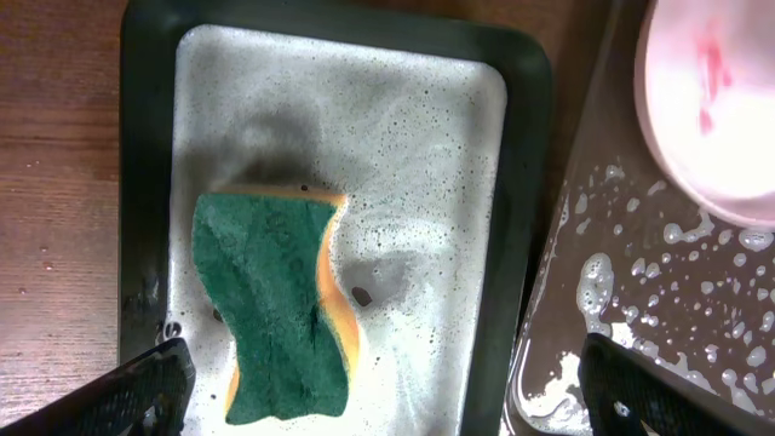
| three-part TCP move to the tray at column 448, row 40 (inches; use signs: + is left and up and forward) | [-1.3, 2.6, 6.4] |
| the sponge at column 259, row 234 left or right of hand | left |
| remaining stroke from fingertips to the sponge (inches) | 3.5 |
